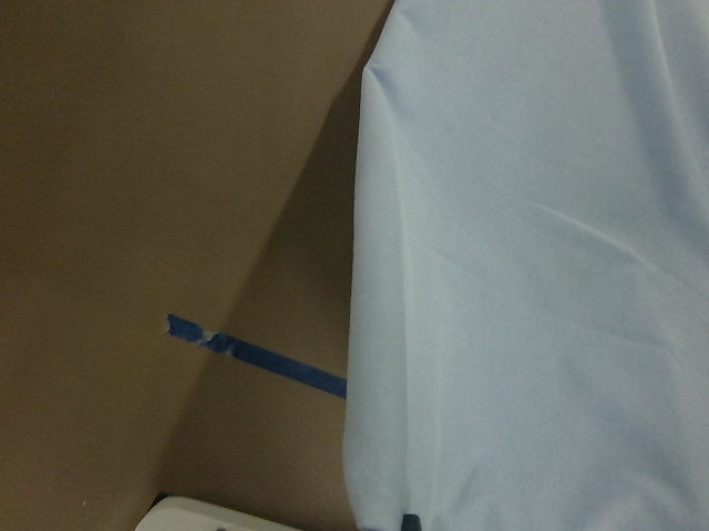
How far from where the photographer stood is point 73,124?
0.836ft

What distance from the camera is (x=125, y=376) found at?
0.26 metres

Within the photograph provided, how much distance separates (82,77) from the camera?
254 mm

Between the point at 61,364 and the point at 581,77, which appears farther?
the point at 581,77

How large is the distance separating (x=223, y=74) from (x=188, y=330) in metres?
0.13

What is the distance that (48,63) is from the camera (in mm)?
251

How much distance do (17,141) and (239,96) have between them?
110 millimetres

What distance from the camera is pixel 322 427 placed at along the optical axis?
27.7 cm

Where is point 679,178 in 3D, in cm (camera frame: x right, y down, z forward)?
(18.5, -5.1, 29.3)

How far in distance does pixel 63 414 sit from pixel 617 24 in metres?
0.36

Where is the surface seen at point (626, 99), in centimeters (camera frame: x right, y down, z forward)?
(15.3, -9.6, 29.1)

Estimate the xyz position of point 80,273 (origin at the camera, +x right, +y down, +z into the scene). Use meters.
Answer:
(-0.137, 0.003, 0.258)

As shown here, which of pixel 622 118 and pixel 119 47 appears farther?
pixel 622 118

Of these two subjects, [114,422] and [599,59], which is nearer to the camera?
[114,422]

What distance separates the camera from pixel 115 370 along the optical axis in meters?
0.26

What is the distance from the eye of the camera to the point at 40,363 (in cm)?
25.6

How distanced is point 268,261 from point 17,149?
0.437ft

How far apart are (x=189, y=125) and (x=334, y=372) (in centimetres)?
14.9

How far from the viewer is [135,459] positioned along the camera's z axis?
26.4cm

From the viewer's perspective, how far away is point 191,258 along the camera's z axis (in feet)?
0.87
